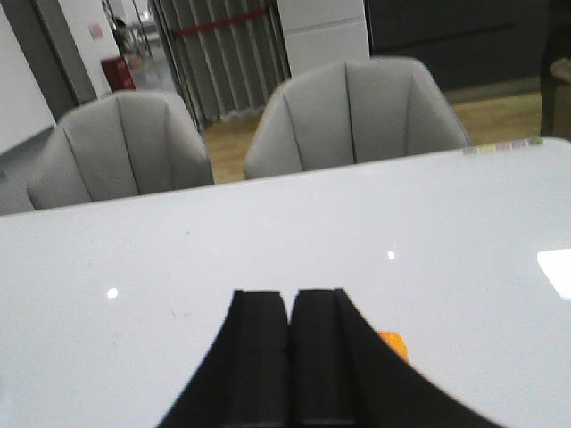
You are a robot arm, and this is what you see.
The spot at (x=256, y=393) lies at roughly 0.08 meters from the camera.
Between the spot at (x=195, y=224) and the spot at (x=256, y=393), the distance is 0.72 meters.
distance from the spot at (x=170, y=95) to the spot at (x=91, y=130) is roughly 0.24 meters
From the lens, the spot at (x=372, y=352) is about 0.09 meters away.
